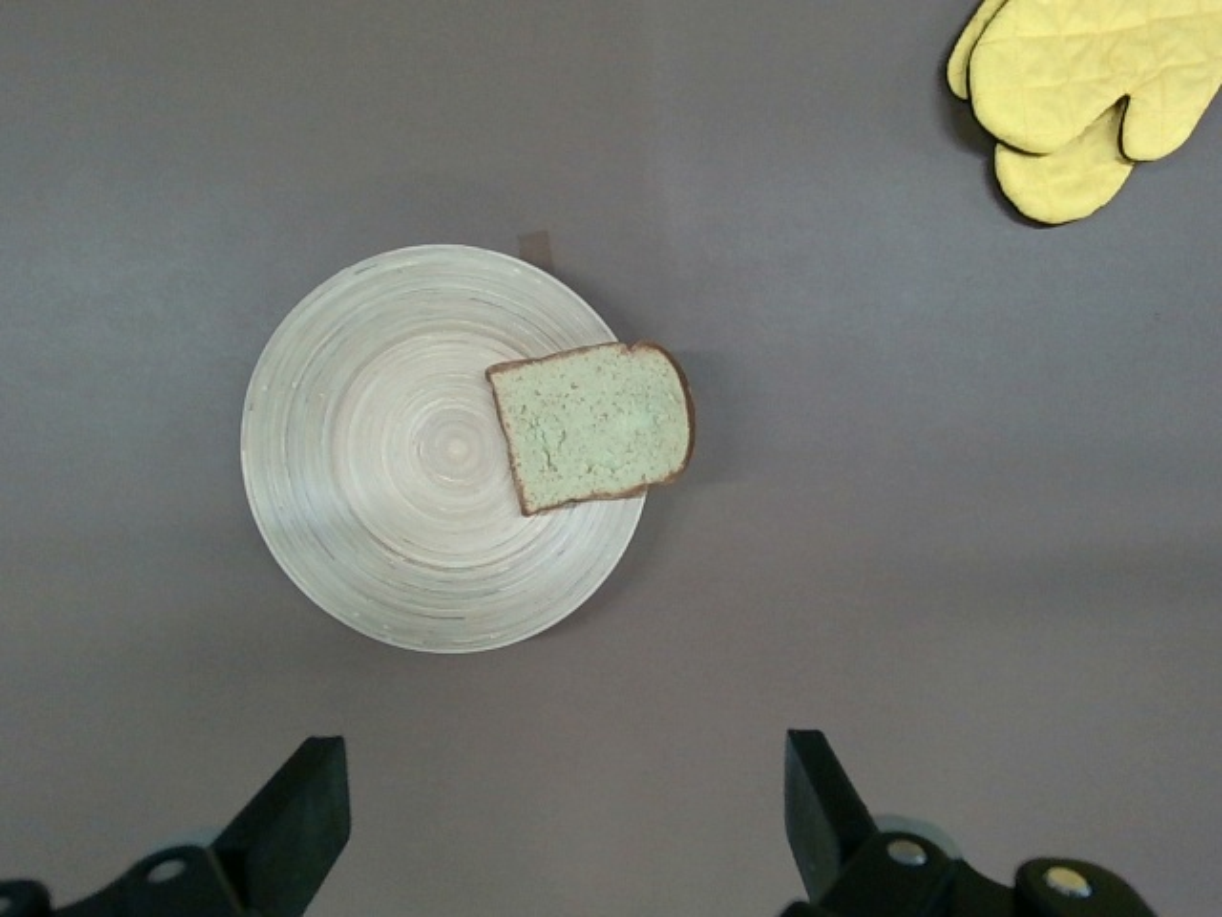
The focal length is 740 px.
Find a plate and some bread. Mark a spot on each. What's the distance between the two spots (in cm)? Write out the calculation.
Plate: at (375, 459), depth ≈ 56.9 cm
Bread: at (596, 419), depth ≈ 52.7 cm
Offset in the image plane ≈ 17.4 cm
Depth offset = 56.9 - 52.7 = 4.2 cm
Straight-line distance = √(offset in the image plane² + depth offset²) = √(17.4² + 4.2²) = 17.9 cm
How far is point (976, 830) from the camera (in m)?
0.622
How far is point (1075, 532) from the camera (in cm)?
59.0
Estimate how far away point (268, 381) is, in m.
0.536
